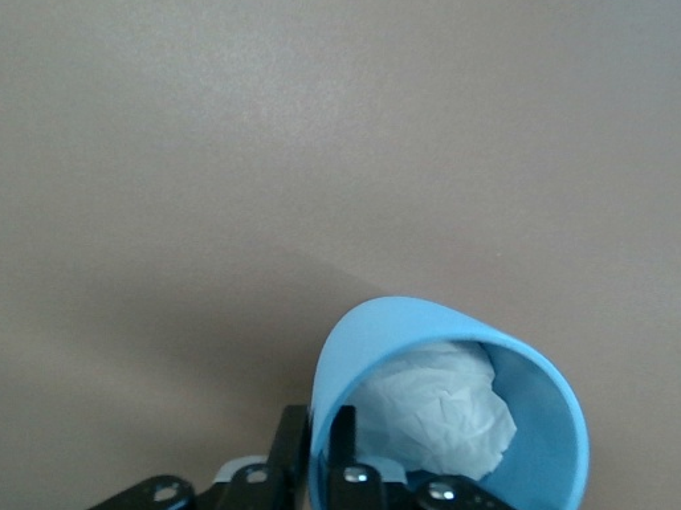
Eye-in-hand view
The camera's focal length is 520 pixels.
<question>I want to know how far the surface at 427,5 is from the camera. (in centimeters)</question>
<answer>about 22.6 centimeters</answer>
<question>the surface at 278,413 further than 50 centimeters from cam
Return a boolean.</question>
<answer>false</answer>
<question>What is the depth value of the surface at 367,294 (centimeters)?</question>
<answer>about 23.7 centimeters</answer>
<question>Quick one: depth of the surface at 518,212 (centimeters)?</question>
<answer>about 23.9 centimeters</answer>
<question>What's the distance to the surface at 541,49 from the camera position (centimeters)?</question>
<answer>about 23.2 centimeters</answer>
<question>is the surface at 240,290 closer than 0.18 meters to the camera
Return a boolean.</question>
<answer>false</answer>
